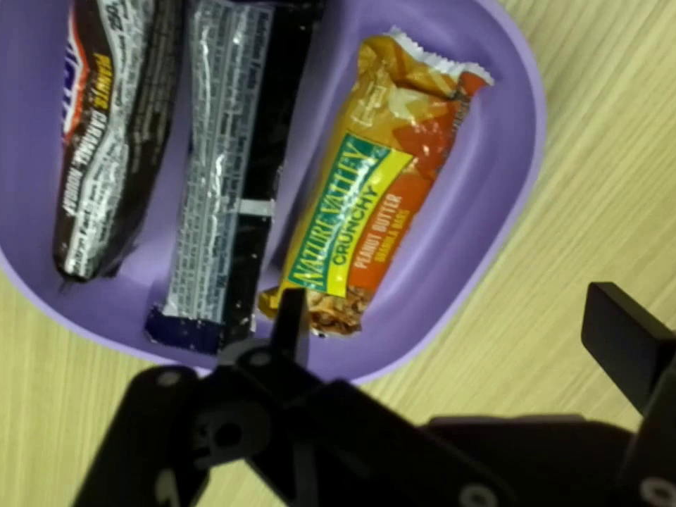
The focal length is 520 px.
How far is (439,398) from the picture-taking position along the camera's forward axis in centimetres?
28.7

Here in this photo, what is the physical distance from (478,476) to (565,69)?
0.542 feet

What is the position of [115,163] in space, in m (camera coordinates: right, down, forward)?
(-0.076, -0.031, 0.179)

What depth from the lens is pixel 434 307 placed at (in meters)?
0.218

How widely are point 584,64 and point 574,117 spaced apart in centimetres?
2.0

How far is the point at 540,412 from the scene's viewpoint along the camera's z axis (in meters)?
0.291

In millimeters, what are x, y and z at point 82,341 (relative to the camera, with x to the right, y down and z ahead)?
(-130, 45, 265)

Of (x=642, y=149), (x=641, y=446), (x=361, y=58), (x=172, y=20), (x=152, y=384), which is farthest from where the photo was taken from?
(x=642, y=149)

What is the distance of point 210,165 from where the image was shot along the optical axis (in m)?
0.183

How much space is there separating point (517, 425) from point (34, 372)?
268mm

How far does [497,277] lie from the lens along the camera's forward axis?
240 mm

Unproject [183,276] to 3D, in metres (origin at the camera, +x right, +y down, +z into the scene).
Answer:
(-0.062, 0.009, 0.209)

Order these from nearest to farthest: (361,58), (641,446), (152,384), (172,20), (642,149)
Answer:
(641,446) < (152,384) < (172,20) < (361,58) < (642,149)

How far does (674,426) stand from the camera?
0.280ft

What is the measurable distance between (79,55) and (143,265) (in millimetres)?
96

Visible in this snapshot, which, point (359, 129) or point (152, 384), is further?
point (359, 129)

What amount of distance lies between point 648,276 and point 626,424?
108mm

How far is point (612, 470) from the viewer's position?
8.4 centimetres

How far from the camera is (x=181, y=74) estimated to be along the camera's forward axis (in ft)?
0.583

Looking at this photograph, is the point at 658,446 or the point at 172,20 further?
the point at 172,20

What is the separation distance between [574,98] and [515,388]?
6.27 inches

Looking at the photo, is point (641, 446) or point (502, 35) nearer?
point (641, 446)

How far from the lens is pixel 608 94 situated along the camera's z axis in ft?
0.635
